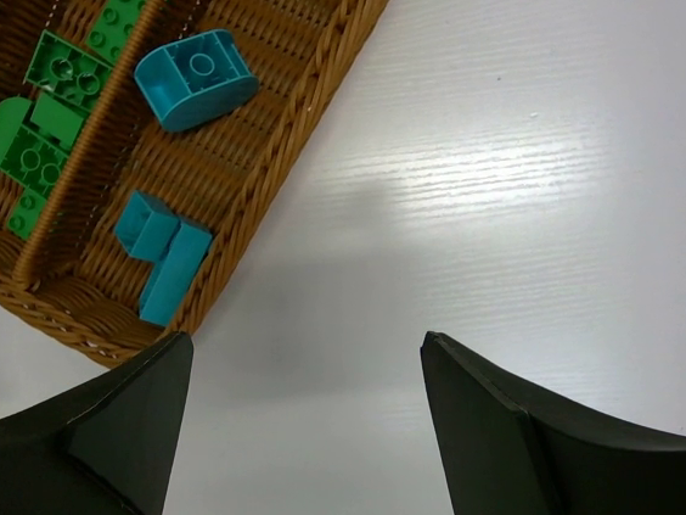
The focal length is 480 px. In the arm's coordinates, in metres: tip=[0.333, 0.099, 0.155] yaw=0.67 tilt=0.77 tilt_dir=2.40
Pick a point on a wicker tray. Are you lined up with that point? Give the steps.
Wicker tray: at (269, 156)
Spot straight below the gripper: (347, 279)
Error right in the image ≈ -0.037 m
Error up in the image ≈ 0.071 m
Image right, in the arm's axes = (cos(yaw), sin(yaw)) = (cos(0.67), sin(0.67)) = (0.784, 0.621)
Image up, in the arm's axes = (-sin(yaw), cos(yaw)) = (-0.621, 0.784)
Move = error right × image right + error up × image up = -0.037 × (0.784, 0.621) + 0.071 × (-0.621, 0.784) = (-0.073, 0.033) m
New position = tip + move = (0.333, 0.099) + (-0.073, 0.033) = (0.260, 0.132) m
Length of the move = √((-0.073)² + 0.033²) = 0.080 m
Lined up (within 0.02 m)? 0.080 ≥ 0.02, so no
